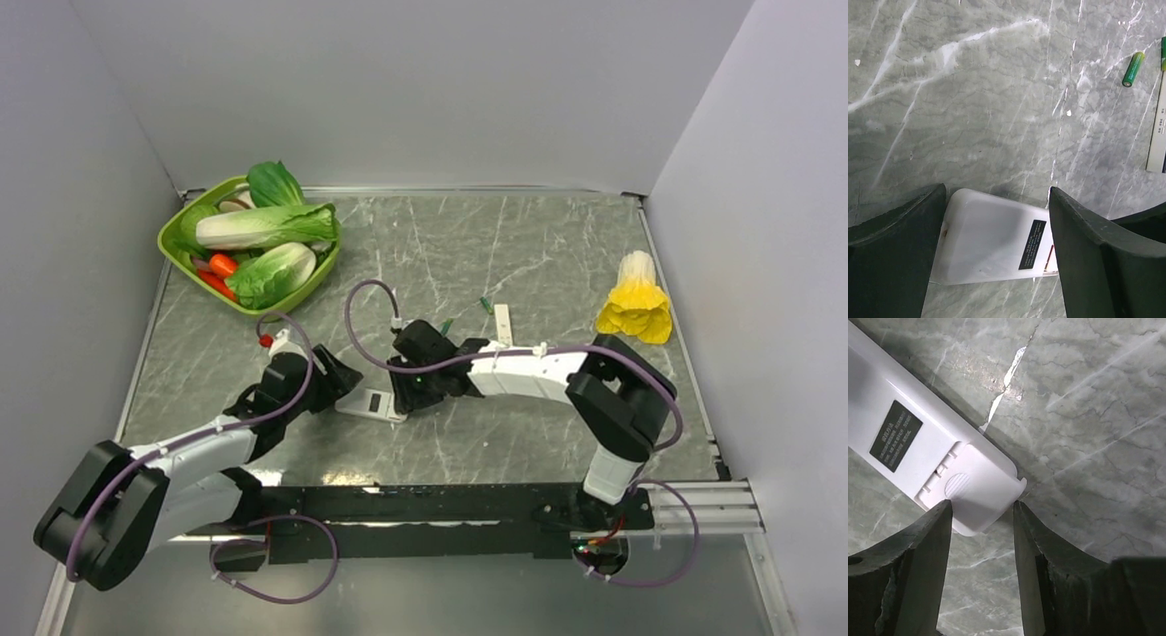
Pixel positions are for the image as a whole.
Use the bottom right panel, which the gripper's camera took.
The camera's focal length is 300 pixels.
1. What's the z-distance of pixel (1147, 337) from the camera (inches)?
approx. 4.3 inches
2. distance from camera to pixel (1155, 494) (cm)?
approx. 13.4 centimetres
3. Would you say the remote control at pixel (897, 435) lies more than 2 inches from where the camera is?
yes
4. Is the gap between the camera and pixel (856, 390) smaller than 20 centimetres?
yes
